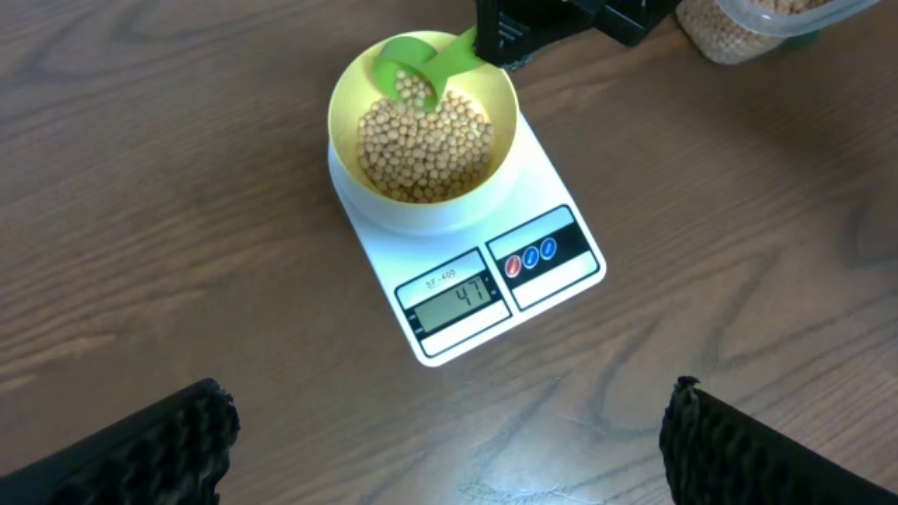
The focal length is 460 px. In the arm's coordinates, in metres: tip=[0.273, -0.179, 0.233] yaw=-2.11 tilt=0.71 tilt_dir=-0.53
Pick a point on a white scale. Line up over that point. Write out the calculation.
White scale: pixel (540, 195)
Spot straight below the gripper: (452, 384)
Offset right in the picture ≈ 0.064 m
Offset up in the picture ≈ 0.135 m
Picture right, in the arm's axes = (cos(yaw), sin(yaw)) = (cos(-2.11), sin(-2.11)) = (-0.513, -0.858)
Picture up, in the arm's axes = (-sin(yaw), cos(yaw)) = (0.858, -0.513)
Move = offset right × picture right + offset up × picture up = 0.064 × (-0.513, -0.858) + 0.135 × (0.858, -0.513) = (0.083, -0.124) m
Target = tip + move = (0.273, -0.179) + (0.083, -0.124) = (0.356, -0.303) m
Distance to move = √(0.083² + (-0.124)²) = 0.149 m
Lined up before moving (within 0.02 m)? 0.149 ≥ 0.02, so no
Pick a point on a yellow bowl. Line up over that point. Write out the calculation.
Yellow bowl: pixel (341, 108)
Spot straight below the gripper: (452, 384)
Offset right in the picture ≈ -0.073 m
Offset up in the picture ≈ 0.173 m
Picture right, in the arm's axes = (cos(yaw), sin(yaw)) = (cos(-2.11), sin(-2.11)) = (-0.513, -0.858)
Picture up, in the arm's axes = (-sin(yaw), cos(yaw)) = (0.858, -0.513)
Move = offset right × picture right + offset up × picture up = -0.073 × (-0.513, -0.858) + 0.173 × (0.858, -0.513) = (0.186, -0.026) m
Target = tip + move = (0.273, -0.179) + (0.186, -0.026) = (0.459, -0.205) m
Distance to move = √(0.186² + (-0.026)²) = 0.188 m
Lined up before moving (within 0.02 m)? 0.188 ≥ 0.02, so no
